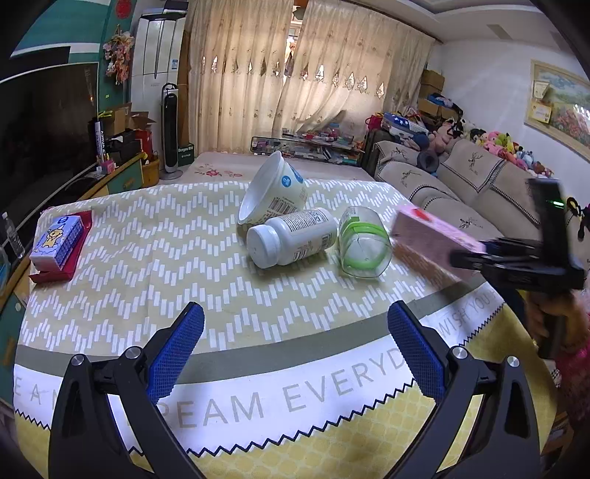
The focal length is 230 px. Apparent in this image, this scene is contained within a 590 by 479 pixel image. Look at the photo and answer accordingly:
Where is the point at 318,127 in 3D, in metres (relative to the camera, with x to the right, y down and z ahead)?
(0.309, -1.376, 2.459)

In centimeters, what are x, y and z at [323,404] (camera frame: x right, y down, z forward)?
(2.0, 10.7, 12.1)

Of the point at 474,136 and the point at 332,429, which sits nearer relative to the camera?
the point at 332,429

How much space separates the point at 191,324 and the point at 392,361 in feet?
0.497

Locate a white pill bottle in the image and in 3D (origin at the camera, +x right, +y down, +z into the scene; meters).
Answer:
[291,240], at (-0.001, -0.002, 0.195)

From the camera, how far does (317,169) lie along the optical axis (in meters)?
2.097

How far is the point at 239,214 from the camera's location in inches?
10.39

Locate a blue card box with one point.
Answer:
[57, 240]

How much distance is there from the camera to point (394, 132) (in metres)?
1.963

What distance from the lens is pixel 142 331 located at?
0.136m

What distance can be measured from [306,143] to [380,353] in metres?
2.465

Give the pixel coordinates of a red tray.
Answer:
(66,271)

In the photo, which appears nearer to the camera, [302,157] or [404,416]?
[404,416]

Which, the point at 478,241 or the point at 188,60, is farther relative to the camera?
the point at 188,60

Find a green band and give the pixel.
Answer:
[365,228]

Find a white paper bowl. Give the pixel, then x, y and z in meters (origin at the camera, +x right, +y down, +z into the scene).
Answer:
[273, 195], at (-0.019, -0.045, 0.216)

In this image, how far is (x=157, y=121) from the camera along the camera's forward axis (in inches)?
64.80

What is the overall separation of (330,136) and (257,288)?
257.5 centimetres

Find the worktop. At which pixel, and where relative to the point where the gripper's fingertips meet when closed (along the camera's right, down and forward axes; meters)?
(148, 258), offset (-0.143, -0.019, 0.062)

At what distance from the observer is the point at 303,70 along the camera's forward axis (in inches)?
80.24

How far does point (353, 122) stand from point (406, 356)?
113.96 inches

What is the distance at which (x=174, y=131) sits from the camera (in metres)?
1.769

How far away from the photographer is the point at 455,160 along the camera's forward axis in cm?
164.0
